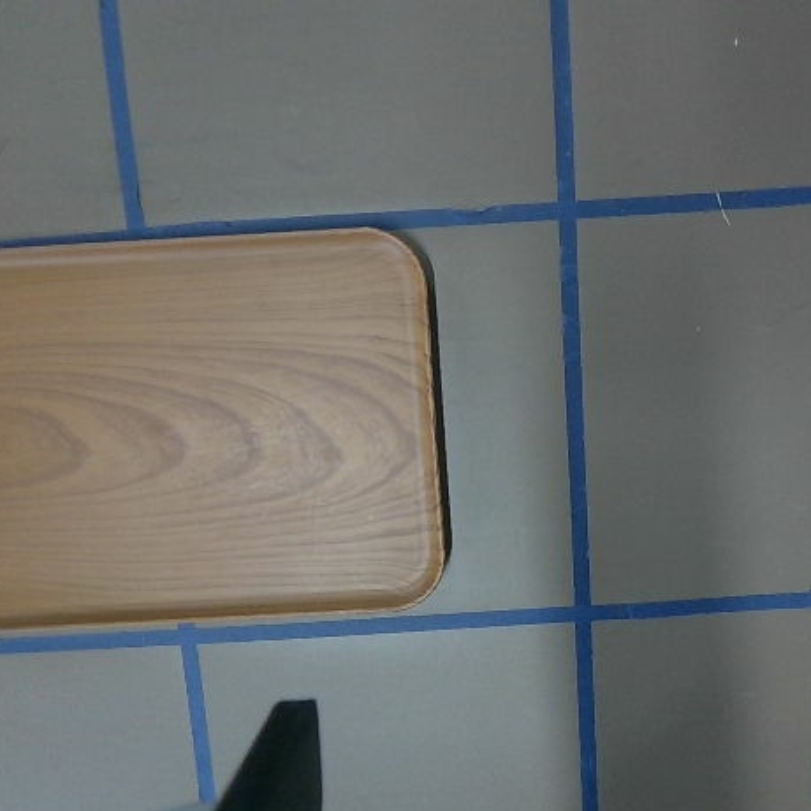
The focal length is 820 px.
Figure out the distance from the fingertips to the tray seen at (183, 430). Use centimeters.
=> 38.0
